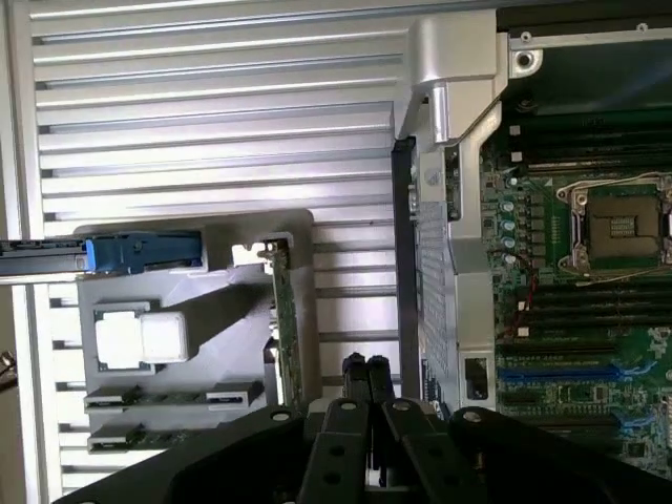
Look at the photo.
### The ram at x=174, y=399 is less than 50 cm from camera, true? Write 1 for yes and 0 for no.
1

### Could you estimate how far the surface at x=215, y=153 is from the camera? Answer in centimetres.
roughly 36.5 cm

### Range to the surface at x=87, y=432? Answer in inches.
roughly 15.2 in

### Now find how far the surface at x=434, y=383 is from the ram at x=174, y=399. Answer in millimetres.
roughly 222 mm

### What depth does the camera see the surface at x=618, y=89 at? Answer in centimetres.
roughly 28.2 cm

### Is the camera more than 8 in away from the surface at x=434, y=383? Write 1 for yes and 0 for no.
1

